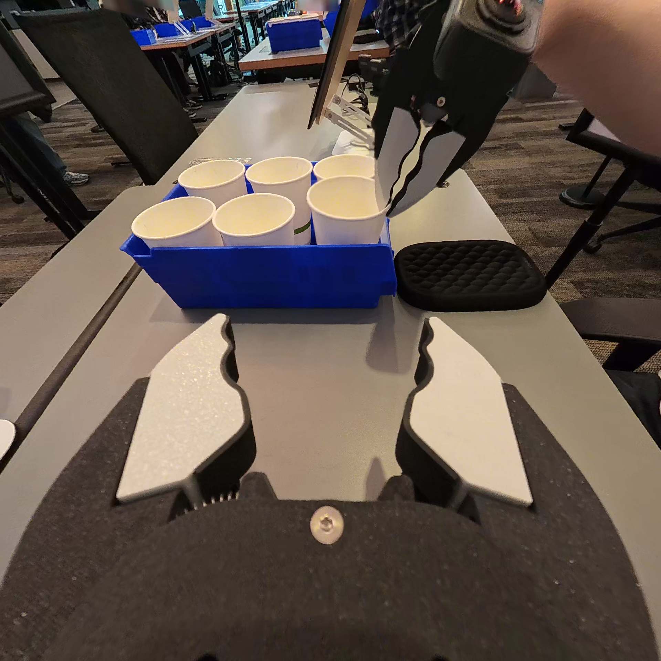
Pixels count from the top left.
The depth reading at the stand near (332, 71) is 22.2 in.
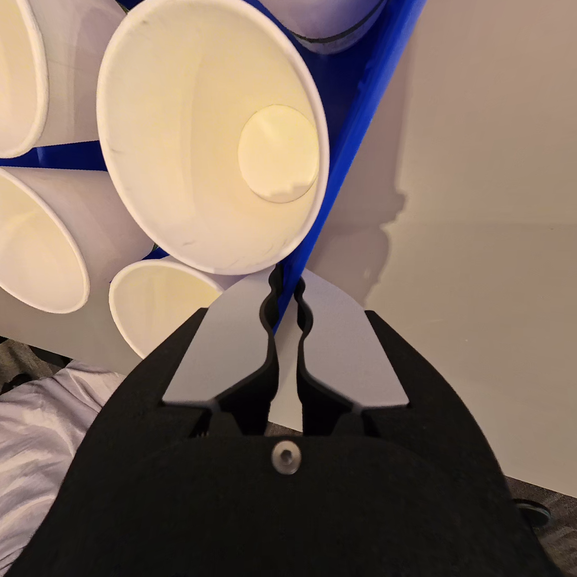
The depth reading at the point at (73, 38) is 4.5 in.
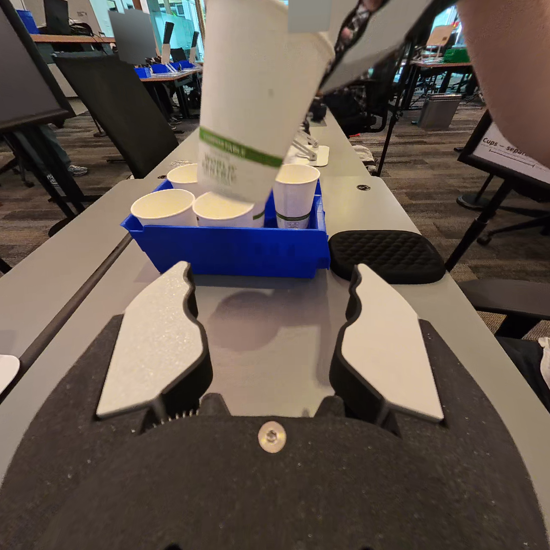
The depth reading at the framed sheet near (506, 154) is 22.4 in.
